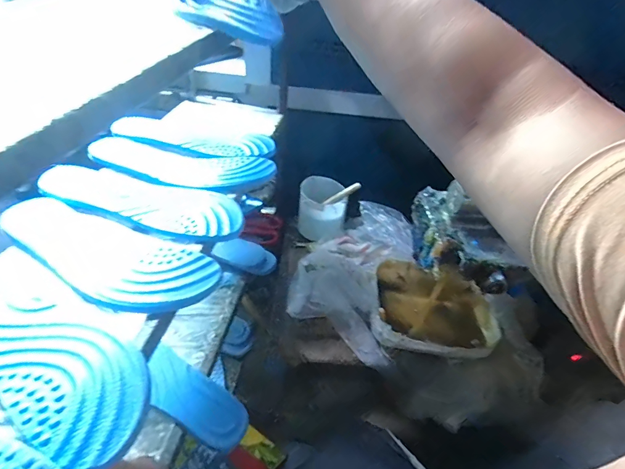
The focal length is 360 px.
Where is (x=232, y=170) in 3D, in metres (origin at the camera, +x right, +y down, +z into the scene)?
(-0.116, -0.094, 0.526)

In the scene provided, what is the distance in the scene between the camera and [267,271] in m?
0.632

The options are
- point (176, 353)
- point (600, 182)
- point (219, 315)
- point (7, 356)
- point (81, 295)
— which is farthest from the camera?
point (219, 315)

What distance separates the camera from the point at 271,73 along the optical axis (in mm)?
678

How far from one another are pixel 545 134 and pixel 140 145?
0.521 m

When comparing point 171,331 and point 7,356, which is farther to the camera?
point 171,331

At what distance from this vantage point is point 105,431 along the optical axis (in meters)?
0.246

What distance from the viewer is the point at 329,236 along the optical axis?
26.76 inches

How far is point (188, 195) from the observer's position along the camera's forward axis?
0.470 metres

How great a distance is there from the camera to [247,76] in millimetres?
704

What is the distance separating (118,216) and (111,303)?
0.137 meters

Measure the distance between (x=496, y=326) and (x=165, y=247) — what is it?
1.478 ft

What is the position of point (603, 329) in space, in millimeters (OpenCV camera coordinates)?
(154, 50, 197)

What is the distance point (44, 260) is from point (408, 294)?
48.4 cm

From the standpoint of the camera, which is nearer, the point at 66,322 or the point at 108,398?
the point at 108,398

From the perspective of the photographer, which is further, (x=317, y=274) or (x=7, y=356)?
(x=317, y=274)

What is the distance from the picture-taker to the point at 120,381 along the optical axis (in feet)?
0.893

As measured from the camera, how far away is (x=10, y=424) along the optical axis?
24.7cm

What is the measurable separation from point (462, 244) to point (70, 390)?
0.390 meters

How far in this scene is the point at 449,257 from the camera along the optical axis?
1.327ft

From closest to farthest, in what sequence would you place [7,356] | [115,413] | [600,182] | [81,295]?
[600,182]
[115,413]
[7,356]
[81,295]

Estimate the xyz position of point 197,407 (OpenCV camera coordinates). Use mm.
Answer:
(-146, 219, 457)

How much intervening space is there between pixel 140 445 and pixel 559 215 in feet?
1.540
